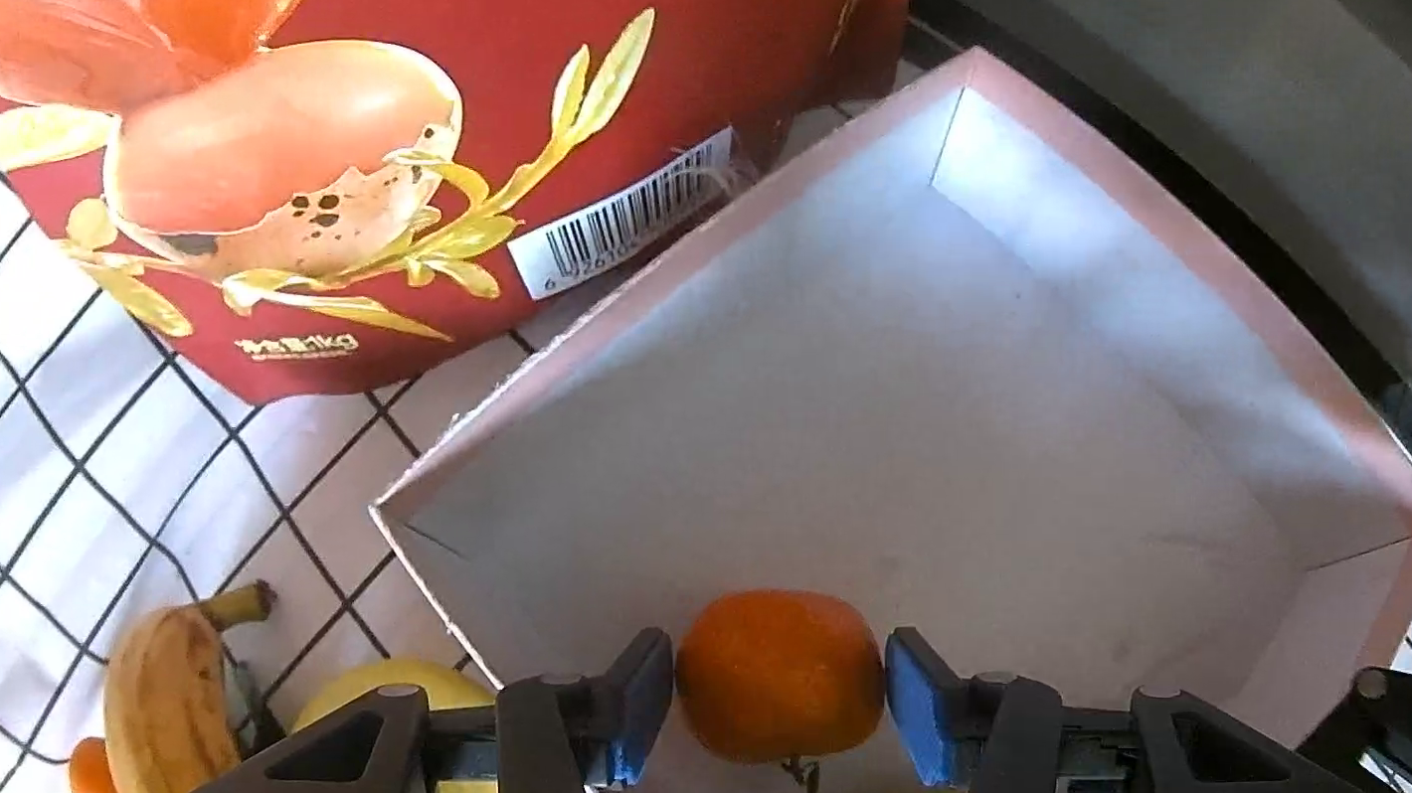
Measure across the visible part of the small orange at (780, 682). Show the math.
True span ≈ 3.2 cm
Edges: (768, 590), (790, 759)
Apparent span = √((790 − 768)² + (759 − 590)²) = 170 px
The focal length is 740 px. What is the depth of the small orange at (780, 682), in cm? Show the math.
Depth = focal length × true span / apparent span = 740 × 3.2 / 170 = 13.9 cm
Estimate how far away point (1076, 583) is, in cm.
20.6
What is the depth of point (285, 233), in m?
0.131
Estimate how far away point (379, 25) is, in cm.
10.1
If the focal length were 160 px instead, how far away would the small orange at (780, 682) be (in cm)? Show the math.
Depth = focal length × true span / apparent span = 160 × 3.2 / 170 = 3.0 cm
